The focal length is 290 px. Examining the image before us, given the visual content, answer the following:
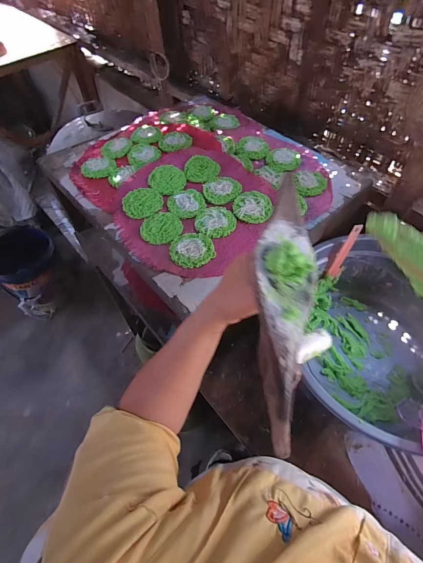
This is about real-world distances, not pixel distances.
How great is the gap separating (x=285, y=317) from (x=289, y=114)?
89.7 cm

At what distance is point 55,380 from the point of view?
134.0 centimetres

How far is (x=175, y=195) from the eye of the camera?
23.82 inches

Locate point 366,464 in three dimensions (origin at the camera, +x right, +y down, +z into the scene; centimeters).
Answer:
(29.3, 34.7, 54.3)

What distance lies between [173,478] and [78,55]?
1.837 meters

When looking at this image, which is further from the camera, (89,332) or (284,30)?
(89,332)

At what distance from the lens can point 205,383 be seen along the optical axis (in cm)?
62.2

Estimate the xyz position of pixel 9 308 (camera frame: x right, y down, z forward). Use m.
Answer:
(-1.055, 0.141, 1.498)

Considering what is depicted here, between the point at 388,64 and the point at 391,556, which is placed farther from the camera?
the point at 388,64

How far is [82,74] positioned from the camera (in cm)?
146.5

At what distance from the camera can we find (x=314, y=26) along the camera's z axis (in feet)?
2.350

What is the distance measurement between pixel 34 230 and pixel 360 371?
1449 mm

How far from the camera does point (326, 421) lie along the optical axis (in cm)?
58.1

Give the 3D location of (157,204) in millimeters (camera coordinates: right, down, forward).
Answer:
(-113, -160, 596)

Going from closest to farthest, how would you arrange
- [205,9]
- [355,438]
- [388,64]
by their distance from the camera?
1. [355,438]
2. [388,64]
3. [205,9]

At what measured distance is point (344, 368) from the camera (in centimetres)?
63.9

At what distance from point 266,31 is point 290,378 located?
98.3 centimetres

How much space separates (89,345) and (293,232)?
1386 mm

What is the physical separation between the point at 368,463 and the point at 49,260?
4.846ft

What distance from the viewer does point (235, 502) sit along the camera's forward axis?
0.256 m

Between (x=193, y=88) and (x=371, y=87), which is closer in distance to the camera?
(x=371, y=87)

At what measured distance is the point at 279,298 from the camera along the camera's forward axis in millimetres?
257

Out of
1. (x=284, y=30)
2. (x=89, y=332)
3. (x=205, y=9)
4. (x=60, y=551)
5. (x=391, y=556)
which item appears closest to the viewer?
(x=60, y=551)
